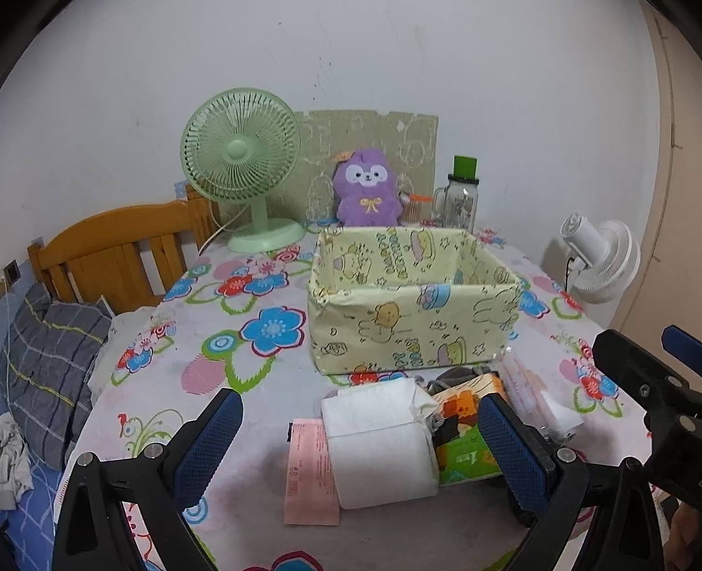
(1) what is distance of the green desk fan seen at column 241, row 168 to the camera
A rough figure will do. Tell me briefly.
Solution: 428mm from the camera.
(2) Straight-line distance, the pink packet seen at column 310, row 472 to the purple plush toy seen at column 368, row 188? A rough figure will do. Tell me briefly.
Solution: roughly 530mm
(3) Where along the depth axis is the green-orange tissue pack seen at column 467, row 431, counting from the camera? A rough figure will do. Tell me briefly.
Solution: Roughly 160mm.
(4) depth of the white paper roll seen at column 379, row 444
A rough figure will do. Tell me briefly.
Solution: 167mm from the camera.
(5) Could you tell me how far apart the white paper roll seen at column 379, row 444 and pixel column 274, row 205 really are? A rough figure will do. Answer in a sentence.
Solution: It's about 644mm.
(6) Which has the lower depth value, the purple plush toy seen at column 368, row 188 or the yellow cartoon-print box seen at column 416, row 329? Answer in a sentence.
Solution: The nearer one is the yellow cartoon-print box.
